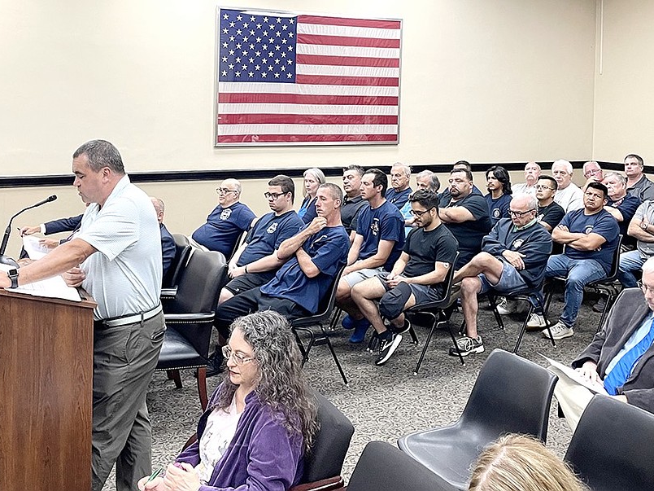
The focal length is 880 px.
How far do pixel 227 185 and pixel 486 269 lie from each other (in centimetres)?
204

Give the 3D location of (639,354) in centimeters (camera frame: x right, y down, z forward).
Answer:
(129, 45, 364)

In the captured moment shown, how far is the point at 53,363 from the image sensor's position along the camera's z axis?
3008 mm

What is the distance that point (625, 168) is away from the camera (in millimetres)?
8848

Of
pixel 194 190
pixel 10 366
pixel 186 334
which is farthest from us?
pixel 194 190

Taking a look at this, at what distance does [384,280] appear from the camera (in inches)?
228

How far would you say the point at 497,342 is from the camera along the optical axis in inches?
248

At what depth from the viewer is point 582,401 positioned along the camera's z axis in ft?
11.2

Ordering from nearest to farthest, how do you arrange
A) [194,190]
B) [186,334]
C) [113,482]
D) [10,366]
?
[10,366] < [113,482] < [186,334] < [194,190]

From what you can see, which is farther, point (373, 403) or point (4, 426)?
point (373, 403)

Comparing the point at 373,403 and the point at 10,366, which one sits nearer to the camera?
the point at 10,366

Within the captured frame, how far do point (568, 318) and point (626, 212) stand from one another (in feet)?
6.30

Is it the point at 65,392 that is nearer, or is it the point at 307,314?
the point at 65,392

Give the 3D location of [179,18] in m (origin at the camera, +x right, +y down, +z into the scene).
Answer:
(-1.35, -2.07, 7.99)

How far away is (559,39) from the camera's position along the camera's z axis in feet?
33.2

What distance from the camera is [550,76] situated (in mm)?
10126

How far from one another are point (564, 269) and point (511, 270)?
734mm

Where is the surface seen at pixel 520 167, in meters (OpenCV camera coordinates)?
(2.22, -0.90, 10.09)

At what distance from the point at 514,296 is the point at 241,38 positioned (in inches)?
148

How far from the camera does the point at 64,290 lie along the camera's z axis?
322cm

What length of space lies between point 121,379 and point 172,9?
17.7 feet

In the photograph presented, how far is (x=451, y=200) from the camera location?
7343 mm

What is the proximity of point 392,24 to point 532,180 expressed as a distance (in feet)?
7.01
